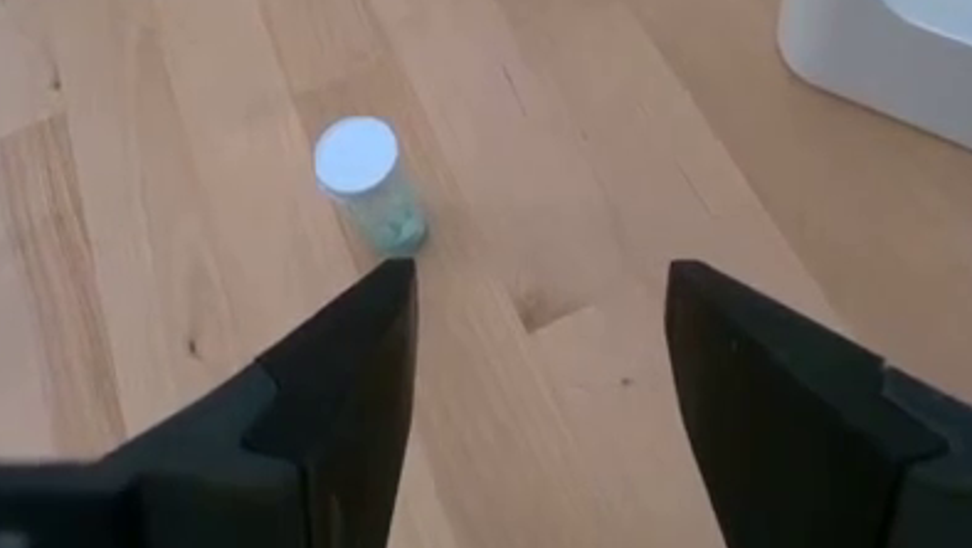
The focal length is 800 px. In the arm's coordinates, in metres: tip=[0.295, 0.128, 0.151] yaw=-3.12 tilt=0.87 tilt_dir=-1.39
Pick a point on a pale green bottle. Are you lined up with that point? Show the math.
Pale green bottle: pixel (361, 183)
Spot straight below the gripper: (599, 469)
Offset right in the picture ≈ -0.062 m
Offset up in the picture ≈ 0.073 m
Picture right, in the arm's axes = (cos(yaw), sin(yaw)) = (cos(-3.12), sin(-3.12)) = (-1.000, -0.022)
Picture up, in the arm's axes = (-sin(yaw), cos(yaw)) = (0.022, -1.000)
Move = offset right * picture right + offset up * picture up = -0.062 * (-1.000, -0.022) + 0.073 * (0.022, -1.000) = (0.064, -0.072) m
Goal = tip + move = (0.295, 0.128) + (0.064, -0.072) = (0.359, 0.056) m
Distance to move = sqrt(0.064^2 + (-0.072)^2) = 0.096 m
Lined up (within 0.02 m)? 0.096 >= 0.02, so no
